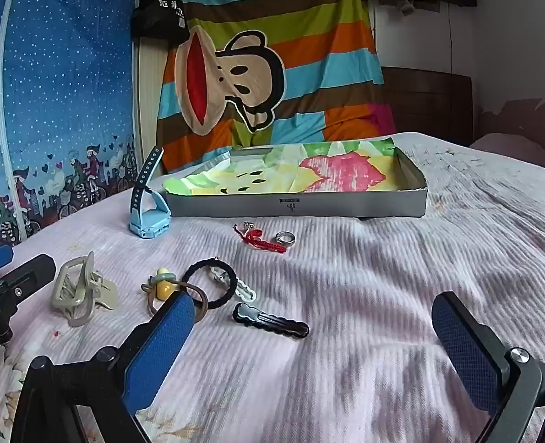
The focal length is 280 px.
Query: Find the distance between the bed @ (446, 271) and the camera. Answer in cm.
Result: Looking through the camera, the bed @ (446, 271) is about 18.6 cm away.
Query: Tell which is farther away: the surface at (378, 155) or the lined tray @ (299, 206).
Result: In this photo, of the surface at (378, 155) and the lined tray @ (299, 206), the more distant one is the surface at (378, 155).
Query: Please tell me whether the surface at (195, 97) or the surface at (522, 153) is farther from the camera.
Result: Given the surface at (195, 97) and the surface at (522, 153), the farther one from the lens is the surface at (195, 97).
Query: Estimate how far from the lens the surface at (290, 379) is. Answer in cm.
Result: From the lens, the surface at (290, 379) is about 14.8 cm away.
